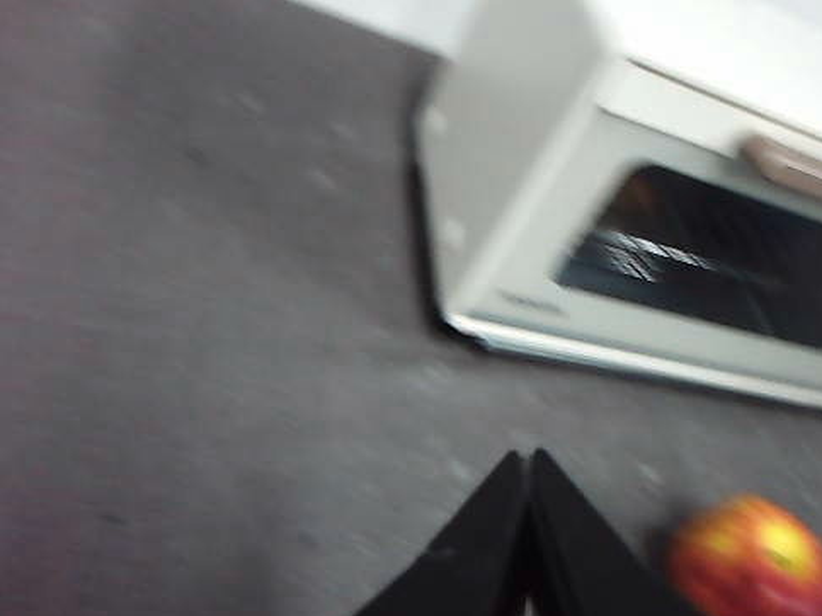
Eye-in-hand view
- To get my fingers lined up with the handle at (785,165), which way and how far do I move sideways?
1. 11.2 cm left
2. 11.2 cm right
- 2
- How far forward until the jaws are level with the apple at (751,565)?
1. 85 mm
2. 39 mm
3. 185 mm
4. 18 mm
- 3
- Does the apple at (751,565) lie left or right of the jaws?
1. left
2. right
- 2
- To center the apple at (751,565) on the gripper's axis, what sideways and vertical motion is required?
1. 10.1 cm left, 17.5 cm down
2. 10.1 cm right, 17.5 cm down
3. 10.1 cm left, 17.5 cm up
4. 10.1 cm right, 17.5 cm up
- 2
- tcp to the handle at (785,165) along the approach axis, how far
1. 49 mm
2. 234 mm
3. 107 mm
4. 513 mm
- 2
